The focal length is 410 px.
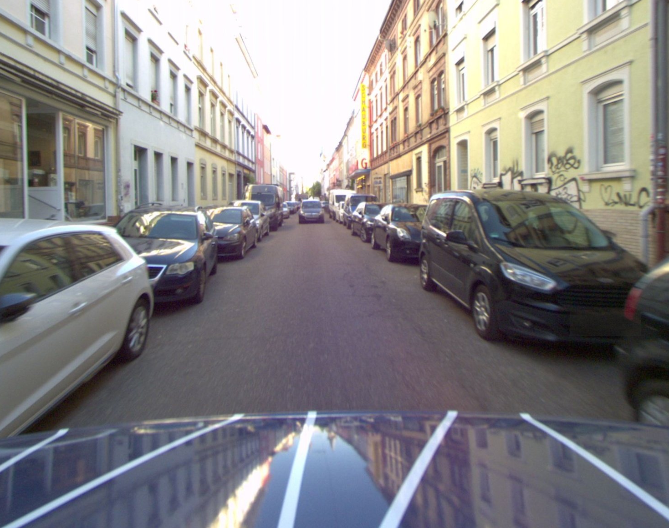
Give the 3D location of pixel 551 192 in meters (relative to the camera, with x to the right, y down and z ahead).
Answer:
(5.46, -1.86, 10.62)

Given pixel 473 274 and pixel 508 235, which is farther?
pixel 508 235

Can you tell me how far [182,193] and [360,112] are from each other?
34.1m

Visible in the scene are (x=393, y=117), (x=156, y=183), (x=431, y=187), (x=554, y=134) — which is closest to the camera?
(x=554, y=134)

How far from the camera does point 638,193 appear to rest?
789 centimetres

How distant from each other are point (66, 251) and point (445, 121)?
1739 centimetres

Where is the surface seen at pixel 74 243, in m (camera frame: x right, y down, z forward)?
(-2.35, -0.18, 3.63)

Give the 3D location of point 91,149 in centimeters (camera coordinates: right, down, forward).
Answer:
(-696, -327, 1117)

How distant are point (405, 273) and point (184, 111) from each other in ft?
46.1

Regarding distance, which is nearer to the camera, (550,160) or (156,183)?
(550,160)

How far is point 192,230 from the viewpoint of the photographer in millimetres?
7173

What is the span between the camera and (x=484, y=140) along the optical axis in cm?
1432

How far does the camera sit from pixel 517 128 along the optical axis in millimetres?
12016

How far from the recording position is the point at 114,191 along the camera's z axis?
11.7 m

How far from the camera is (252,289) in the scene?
8086 mm

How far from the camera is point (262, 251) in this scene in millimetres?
13752

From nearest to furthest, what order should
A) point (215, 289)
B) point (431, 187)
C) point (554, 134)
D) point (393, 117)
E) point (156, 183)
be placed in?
point (215, 289)
point (554, 134)
point (156, 183)
point (431, 187)
point (393, 117)

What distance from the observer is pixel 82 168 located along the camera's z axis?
38.0 ft

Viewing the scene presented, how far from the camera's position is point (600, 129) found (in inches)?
349

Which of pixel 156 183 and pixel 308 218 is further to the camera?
pixel 308 218

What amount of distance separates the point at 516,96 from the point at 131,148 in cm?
1190

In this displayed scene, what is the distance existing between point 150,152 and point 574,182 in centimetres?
1318

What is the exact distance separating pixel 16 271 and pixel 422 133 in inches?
850
